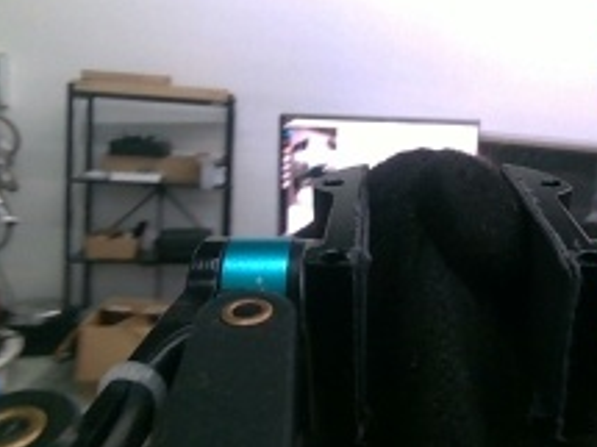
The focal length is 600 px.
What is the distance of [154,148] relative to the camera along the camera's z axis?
2960mm

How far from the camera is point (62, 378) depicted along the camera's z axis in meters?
2.640

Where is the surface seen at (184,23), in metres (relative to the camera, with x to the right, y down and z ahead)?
(-0.532, -0.952, 2.894)

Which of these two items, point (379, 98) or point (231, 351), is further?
point (379, 98)

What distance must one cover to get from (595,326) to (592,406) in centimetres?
1.1

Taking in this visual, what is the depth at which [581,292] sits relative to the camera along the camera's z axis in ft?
0.238

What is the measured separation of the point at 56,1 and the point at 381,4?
1519 mm

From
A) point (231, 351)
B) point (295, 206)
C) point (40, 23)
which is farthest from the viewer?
point (40, 23)

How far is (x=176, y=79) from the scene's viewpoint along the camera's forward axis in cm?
293.4

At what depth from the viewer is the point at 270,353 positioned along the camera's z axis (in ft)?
0.212

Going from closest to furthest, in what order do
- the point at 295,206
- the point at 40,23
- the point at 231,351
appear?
the point at 231,351 → the point at 295,206 → the point at 40,23

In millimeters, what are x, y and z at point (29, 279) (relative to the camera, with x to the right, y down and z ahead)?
(-1249, 255, 3020)

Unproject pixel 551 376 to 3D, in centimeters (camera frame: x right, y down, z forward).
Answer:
(3.4, 2.1, 7.9)

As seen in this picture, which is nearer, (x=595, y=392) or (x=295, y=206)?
(x=595, y=392)

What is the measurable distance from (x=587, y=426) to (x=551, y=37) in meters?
3.296

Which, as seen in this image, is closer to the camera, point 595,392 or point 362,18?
point 595,392

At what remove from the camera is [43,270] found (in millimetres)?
3020

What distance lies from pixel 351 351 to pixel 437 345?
0.012 m

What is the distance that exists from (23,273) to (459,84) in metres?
2.301

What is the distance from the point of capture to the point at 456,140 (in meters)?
1.777

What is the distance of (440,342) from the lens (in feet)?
0.270

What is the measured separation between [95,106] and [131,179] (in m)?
0.433

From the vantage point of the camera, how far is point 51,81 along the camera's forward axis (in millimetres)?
2928
